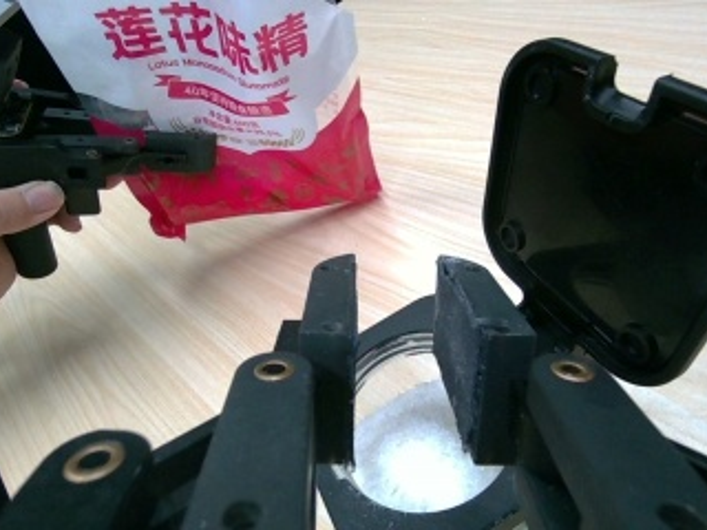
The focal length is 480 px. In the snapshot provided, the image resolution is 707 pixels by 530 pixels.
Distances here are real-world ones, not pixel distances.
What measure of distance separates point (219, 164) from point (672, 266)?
0.813 ft

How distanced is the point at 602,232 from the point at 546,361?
59 millimetres

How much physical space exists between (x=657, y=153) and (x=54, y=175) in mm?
257

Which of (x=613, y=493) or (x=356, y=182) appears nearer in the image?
(x=613, y=493)

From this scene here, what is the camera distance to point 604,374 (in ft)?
0.23

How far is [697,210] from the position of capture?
0.304 ft

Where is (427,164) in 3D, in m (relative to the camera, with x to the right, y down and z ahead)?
(0.054, -0.074, 0.353)

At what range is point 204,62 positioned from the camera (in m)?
0.24

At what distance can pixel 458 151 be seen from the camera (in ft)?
1.16

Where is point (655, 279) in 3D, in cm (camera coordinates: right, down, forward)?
(6.8, 0.3, 10.7)

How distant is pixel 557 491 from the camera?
70mm

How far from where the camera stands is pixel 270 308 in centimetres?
30.4

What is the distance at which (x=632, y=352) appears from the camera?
119 mm

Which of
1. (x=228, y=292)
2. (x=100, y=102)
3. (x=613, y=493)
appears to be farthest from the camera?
(x=228, y=292)

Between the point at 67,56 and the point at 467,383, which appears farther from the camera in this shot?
the point at 67,56

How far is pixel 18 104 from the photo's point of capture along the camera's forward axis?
245 millimetres

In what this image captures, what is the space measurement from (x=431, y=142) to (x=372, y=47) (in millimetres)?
200
